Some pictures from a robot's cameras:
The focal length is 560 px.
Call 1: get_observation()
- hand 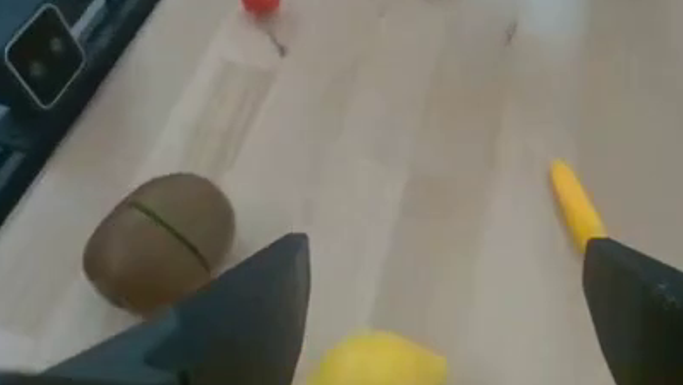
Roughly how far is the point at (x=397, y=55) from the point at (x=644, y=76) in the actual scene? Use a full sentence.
In the real scene, the point at (x=397, y=55) and the point at (x=644, y=76) are separated by 16.9cm, point to point.
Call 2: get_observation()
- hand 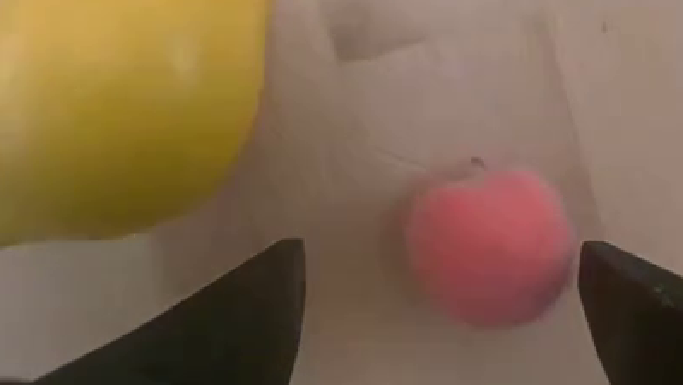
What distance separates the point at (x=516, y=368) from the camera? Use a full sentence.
The distance between the lens and the point at (x=516, y=368) is 12.8cm.
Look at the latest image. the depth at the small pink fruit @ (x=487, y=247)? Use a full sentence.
The camera sees the small pink fruit @ (x=487, y=247) at a depth of 10.7cm.
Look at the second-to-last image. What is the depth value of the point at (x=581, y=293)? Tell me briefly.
The point at (x=581, y=293) appears at a camera distance of 27.9cm.
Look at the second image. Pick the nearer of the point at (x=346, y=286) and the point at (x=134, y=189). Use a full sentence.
In the comparison between the point at (x=346, y=286) and the point at (x=134, y=189), the closer to the camera is the point at (x=134, y=189).
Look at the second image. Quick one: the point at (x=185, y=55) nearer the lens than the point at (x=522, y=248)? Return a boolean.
True
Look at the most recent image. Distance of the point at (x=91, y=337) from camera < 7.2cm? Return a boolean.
False
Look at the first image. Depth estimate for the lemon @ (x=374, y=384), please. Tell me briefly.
The lemon @ (x=374, y=384) has a depth from the camera of 21.7cm.
